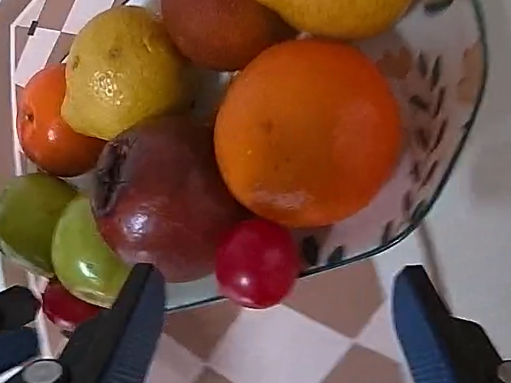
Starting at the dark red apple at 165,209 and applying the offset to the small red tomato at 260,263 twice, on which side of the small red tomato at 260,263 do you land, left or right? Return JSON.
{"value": "right"}
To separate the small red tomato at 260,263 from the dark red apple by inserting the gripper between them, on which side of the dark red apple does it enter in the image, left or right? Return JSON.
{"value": "right"}
